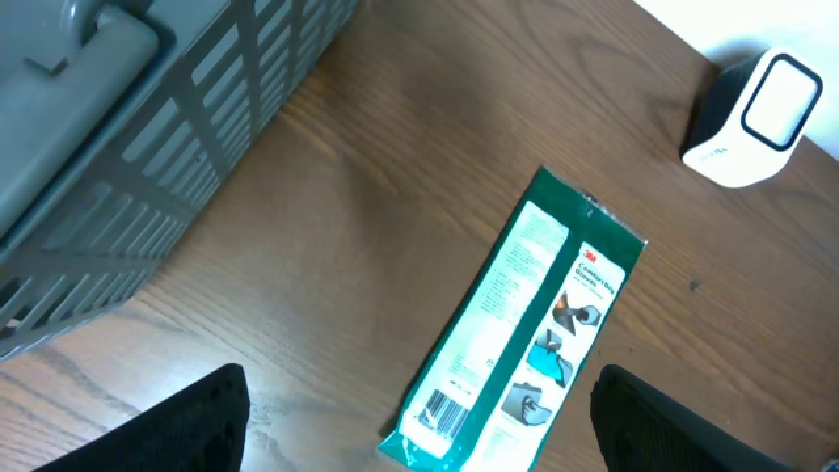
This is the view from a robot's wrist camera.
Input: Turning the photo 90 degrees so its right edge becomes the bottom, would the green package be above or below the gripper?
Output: below
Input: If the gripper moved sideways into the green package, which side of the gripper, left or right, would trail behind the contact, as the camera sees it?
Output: left
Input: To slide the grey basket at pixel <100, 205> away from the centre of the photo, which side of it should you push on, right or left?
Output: right
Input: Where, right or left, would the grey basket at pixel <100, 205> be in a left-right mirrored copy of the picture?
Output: right
